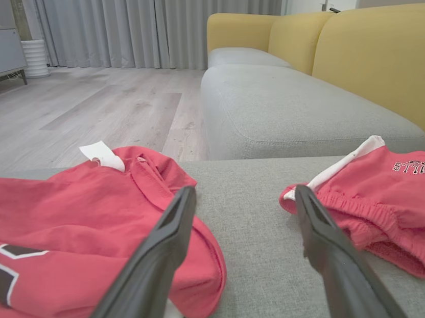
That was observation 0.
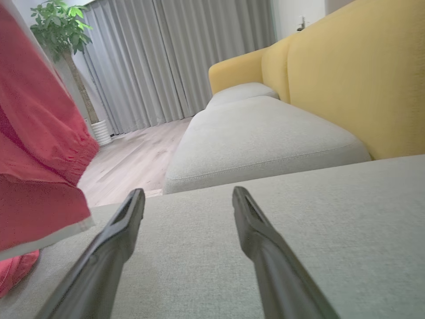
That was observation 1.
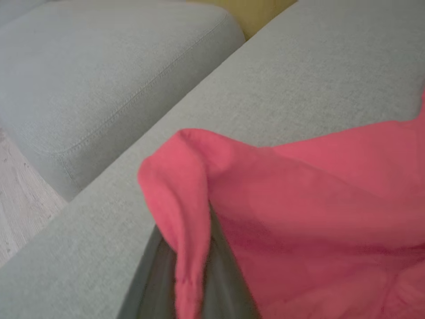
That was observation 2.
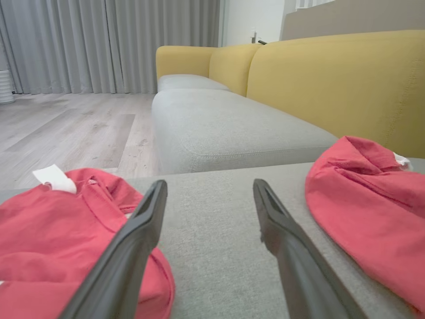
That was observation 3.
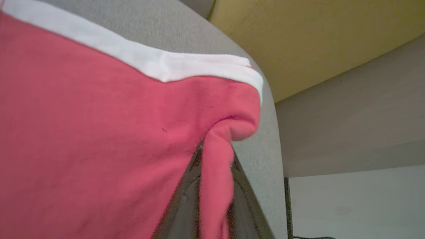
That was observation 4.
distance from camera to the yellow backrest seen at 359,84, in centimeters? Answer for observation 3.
70.8 cm

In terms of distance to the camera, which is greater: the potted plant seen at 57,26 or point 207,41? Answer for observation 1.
point 207,41

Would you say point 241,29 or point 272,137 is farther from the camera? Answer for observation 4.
point 241,29

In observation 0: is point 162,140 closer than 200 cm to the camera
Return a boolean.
true

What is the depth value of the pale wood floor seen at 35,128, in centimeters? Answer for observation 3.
168.4 cm

